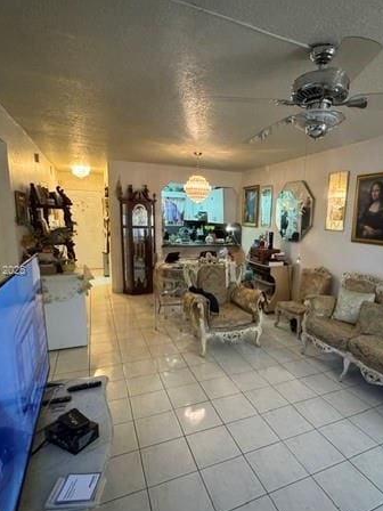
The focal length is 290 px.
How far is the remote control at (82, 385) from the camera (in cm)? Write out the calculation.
Opposite edges: (66, 389), (102, 382)
Real span parallel to the image plane: about 19.7 cm
Span in the image = sqrt((102 - 66)^2 + (389 - 382)^2) = 37 px
Distance from the camera = focal length * real span / span in the image = 290 * 19.7 / 37 = 154.4 cm
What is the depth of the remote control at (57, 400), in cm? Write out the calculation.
Opposite edges: (42, 403), (71, 398)
Real span parallel to the image plane: about 14.5 cm
Span in the image = sqrt((71 - 42)^2 + (403 - 398)^2) = 29 px
Distance from the camera = focal length * real span / span in the image = 290 * 14.5 / 29 = 145.0 cm
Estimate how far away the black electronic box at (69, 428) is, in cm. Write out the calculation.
Opposite edges: (47, 442), (83, 413)
Real span parallel to the image plane: about 18.3 cm
Span in the image = sqrt((83 - 47)^2 + (442 - 413)^2) = 46 px
Distance from the camera = focal length * real span / span in the image = 290 * 18.3 / 46 = 115.4 cm
